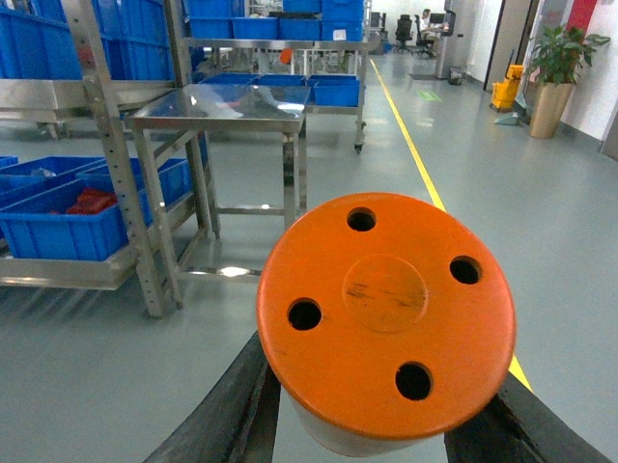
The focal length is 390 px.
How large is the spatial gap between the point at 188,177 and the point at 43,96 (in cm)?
105.2

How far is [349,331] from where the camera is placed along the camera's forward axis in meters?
0.067

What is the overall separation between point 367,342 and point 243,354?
25 mm

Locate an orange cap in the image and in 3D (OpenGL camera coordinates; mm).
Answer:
(386, 313), at (12, -12, -65)

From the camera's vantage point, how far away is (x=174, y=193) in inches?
73.93

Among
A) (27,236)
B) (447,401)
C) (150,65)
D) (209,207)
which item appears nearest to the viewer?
(447,401)

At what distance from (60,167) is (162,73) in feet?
2.929

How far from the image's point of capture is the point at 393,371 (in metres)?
0.063

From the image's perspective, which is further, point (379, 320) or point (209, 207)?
point (209, 207)

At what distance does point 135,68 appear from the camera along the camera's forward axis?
141.0cm

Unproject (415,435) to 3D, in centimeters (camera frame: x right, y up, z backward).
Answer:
(1.6, -3.1, -6.2)

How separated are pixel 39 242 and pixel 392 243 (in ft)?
4.835

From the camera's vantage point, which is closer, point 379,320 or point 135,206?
point 379,320

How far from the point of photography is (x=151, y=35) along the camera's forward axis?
150.2 cm

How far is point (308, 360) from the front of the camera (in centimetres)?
6.5

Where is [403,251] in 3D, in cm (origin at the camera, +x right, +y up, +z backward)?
(1.5, -0.2, -6.6)

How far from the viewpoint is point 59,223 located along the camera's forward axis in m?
1.201

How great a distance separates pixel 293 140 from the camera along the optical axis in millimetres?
1182
